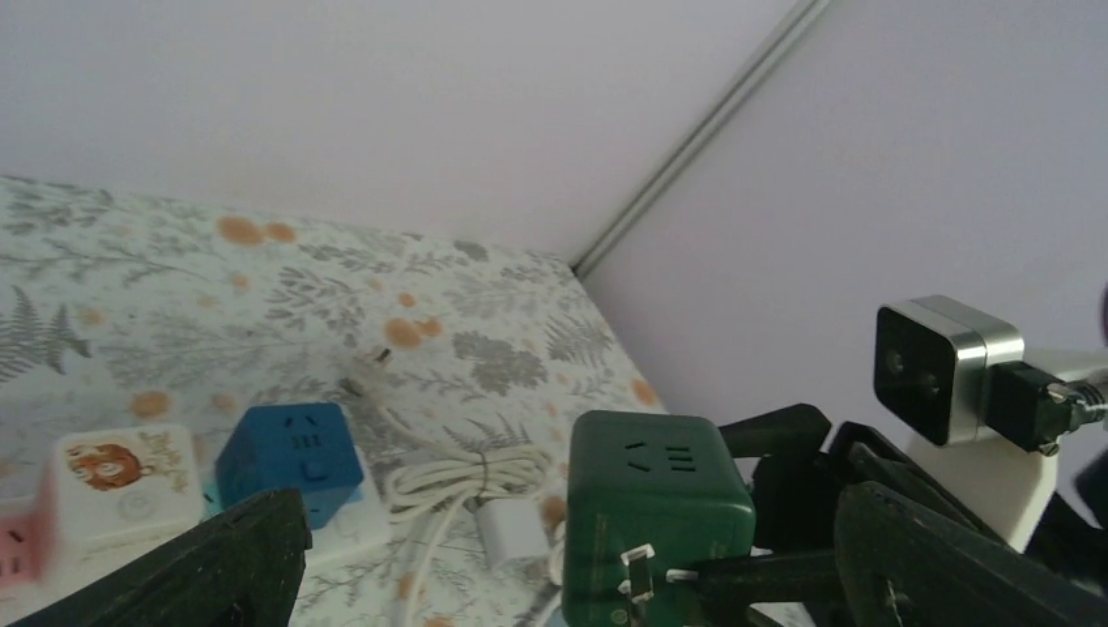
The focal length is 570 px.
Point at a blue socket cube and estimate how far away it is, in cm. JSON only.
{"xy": [290, 447], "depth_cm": 32.5}
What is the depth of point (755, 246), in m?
0.78
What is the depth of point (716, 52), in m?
0.71
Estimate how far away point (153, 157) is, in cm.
47.4
